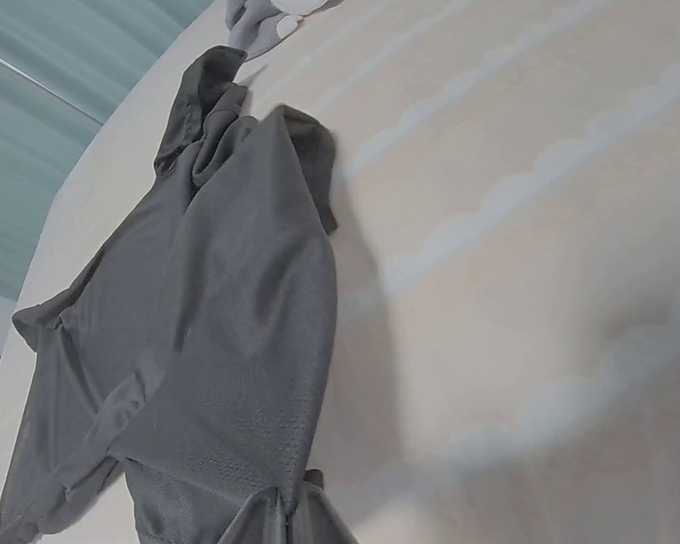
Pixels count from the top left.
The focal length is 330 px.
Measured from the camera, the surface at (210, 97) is 11.5 in away.
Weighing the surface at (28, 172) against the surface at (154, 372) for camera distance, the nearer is the surface at (154, 372).
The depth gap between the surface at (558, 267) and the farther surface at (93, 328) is 6.7 in.
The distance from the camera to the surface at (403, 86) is 7.5 in.
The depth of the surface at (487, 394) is 4.1 in.
